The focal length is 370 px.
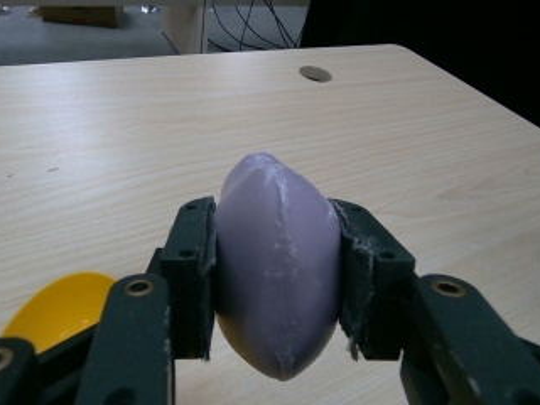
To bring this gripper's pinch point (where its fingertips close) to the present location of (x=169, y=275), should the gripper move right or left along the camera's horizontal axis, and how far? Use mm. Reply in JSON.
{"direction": "left", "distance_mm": 21}

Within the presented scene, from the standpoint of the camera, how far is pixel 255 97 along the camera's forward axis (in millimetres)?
467

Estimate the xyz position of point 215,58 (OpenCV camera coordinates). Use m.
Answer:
(-0.081, -0.210, 0.528)

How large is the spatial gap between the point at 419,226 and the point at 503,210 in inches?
4.37

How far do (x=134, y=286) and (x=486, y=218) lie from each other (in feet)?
1.267

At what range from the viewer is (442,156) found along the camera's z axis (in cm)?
44.5

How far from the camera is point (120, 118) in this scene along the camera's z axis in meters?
0.381

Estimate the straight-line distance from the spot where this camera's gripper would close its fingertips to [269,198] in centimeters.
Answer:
3.3

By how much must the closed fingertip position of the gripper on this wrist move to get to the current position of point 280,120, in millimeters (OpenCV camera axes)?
(11, -104, 321)

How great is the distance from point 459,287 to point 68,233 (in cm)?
26.9

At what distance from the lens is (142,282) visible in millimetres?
70

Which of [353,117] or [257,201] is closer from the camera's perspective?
[257,201]

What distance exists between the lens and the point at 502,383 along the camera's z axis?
0.165ft

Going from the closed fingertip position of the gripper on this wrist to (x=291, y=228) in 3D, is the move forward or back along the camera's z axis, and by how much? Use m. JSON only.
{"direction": "back", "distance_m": 0.036}

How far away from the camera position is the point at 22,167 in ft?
0.994

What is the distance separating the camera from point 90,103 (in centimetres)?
39.0

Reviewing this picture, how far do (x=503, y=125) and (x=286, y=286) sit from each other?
57.6cm

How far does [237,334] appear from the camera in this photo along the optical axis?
83mm

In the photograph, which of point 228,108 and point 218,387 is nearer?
point 218,387

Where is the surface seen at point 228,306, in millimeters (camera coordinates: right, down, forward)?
(-10, 24, 84)

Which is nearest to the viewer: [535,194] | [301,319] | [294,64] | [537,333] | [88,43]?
[301,319]

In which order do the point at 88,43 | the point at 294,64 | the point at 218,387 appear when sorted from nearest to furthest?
the point at 218,387 → the point at 294,64 → the point at 88,43

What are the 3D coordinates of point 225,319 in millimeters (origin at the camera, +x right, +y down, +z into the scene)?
(-11, 28, 86)

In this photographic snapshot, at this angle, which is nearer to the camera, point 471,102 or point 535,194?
point 535,194

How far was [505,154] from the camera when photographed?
478 mm

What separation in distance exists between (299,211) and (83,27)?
282.5cm

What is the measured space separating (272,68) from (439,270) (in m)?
0.365
